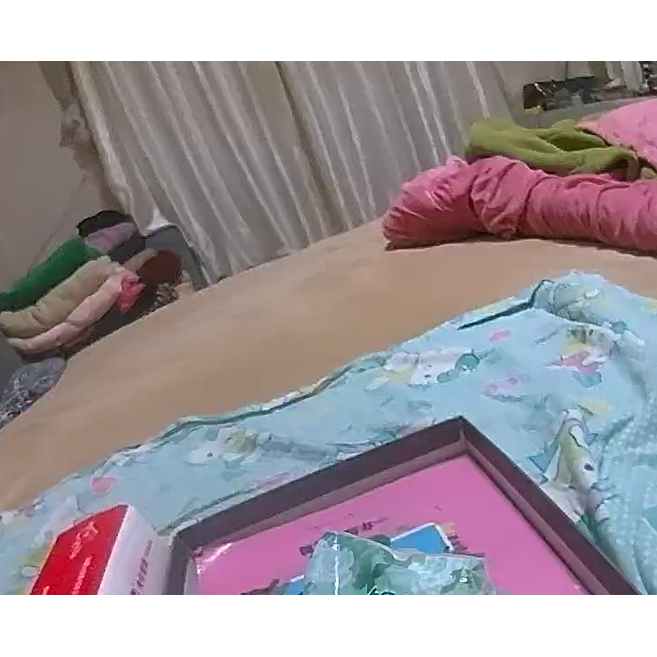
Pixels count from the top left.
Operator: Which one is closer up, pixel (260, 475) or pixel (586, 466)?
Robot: Closer: pixel (586, 466)
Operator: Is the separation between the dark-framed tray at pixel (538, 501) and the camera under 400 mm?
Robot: yes
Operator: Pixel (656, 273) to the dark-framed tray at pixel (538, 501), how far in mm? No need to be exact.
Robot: Around 476 mm, point to point.
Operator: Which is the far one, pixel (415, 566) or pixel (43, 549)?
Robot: It's pixel (43, 549).
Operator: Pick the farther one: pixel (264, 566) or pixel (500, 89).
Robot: The more distant is pixel (500, 89).
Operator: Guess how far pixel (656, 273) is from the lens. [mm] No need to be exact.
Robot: 605 mm, roughly.
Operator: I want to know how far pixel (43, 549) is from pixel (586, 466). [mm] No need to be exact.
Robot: That's roughly 535 mm.
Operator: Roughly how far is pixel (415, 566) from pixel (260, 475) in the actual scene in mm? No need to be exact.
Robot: Estimated: 399 mm.
